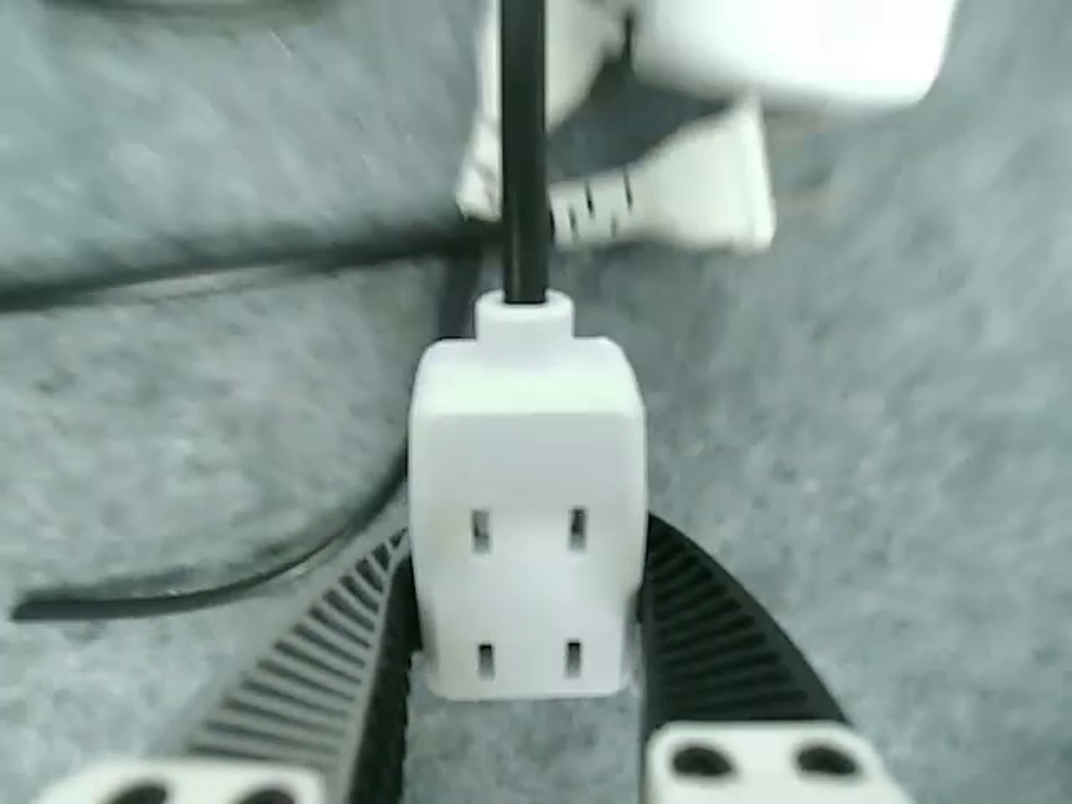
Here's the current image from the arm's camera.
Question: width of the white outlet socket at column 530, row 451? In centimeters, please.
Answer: Approx. 3.1 cm

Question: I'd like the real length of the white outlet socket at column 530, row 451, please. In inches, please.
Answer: Approx. 2.2 in

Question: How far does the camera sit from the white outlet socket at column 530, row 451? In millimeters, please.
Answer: Approx. 96 mm

